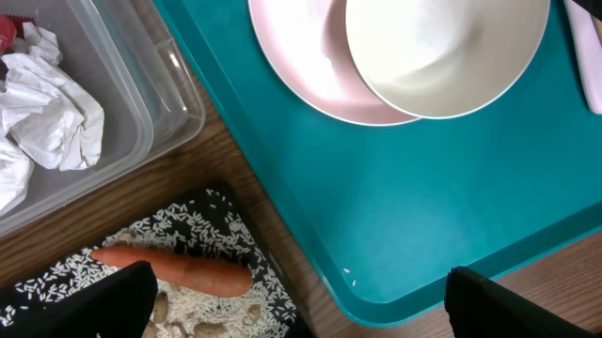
Prompt: How far is it from the surface at (99,135) over to the surface at (585,235)? Round it.
Response: approximately 0.40 m

Prompt: What distance separates the surface at (34,268) from the camera? Round it.
Response: approximately 0.27 m

Prompt: What is the depth value of the surface at (551,54)? Round it.
Response: approximately 0.24 m

Prompt: I want to know how far the surface at (431,276) is from the surface at (381,41). Round it.
Response: approximately 0.21 m

Prompt: Please report the distance between the lens and the surface at (99,135). Round it.
Response: approximately 0.21 m

Prompt: Which is further off, the surface at (381,41) or the surface at (431,276)?
Response: the surface at (431,276)

Prompt: Depth reading at the surface at (585,235)? Round it.
Response: approximately 0.26 m

